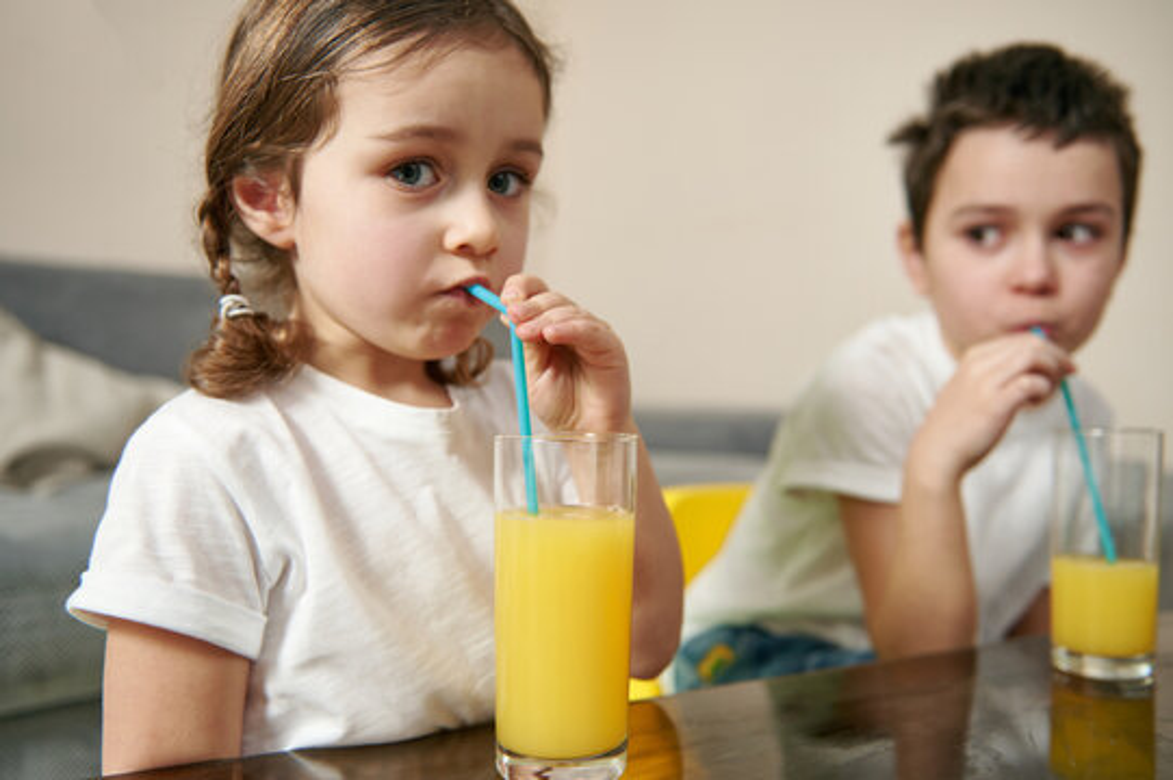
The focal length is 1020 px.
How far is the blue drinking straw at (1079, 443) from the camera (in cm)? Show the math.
Endpoints: (1042, 329), (1115, 561)
Actual size ≈ 20.3 cm
Size in pixels = √((1115 − 1042)² + (561 − 329)²) = 243 px
Distance = focal length × actual size / size in pixels = 1020 × 20.3 / 243 = 85.2 cm
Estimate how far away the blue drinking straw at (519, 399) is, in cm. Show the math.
Endpoints: (476, 283), (538, 510)
Actual size ≈ 14.2 cm
Size in pixels = √((538 − 476)² + (510 − 283)²) = 235 px
Distance = focal length × actual size / size in pixels = 1020 × 14.2 / 235 = 61.6 cm
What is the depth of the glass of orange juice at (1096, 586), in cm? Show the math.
Endpoints: (1107, 428), (1101, 681)
Actual size ≈ 20.7 cm
Size in pixels = √((1107 − 1101)² + (681 − 428)²) = 253 px
Distance = focal length × actual size / size in pixels = 1020 × 20.7 / 253 = 83.5 cm
